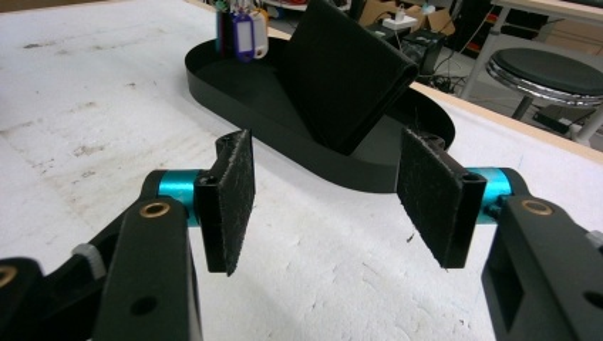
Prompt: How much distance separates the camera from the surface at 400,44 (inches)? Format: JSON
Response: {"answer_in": 62.5}

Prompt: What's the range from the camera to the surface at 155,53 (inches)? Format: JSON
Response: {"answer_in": 15.8}

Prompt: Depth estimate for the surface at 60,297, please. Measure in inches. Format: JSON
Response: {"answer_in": 2.3}

